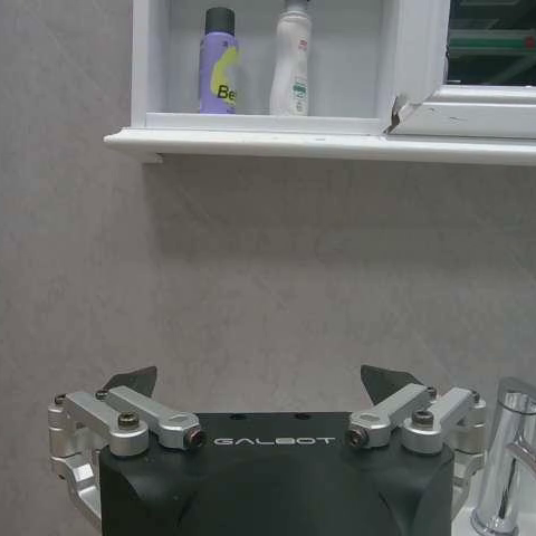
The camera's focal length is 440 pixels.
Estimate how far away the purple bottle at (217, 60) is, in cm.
53.5
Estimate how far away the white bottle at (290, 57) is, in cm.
51.3
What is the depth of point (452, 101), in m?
0.45
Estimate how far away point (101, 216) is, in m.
0.60
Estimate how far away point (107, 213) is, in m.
0.60
